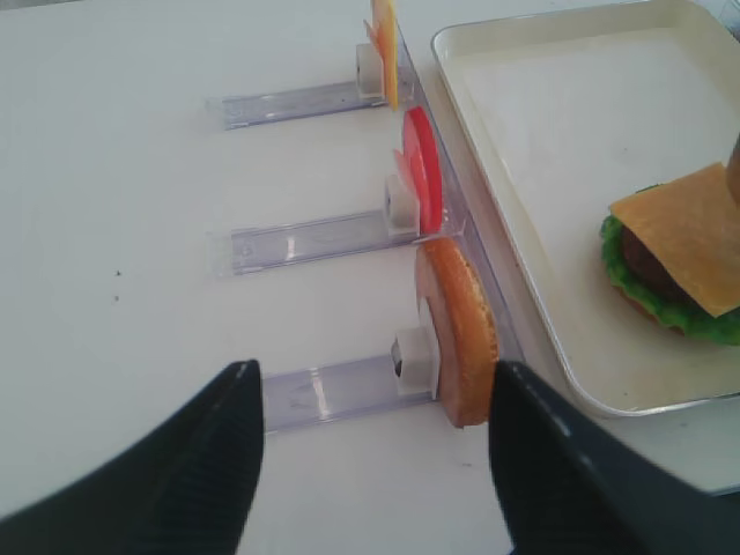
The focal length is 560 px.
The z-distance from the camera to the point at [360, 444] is 32 cm.
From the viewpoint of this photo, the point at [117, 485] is 7 cm away.
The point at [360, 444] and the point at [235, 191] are 22 cm apart.
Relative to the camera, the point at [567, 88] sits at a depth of 48 cm.
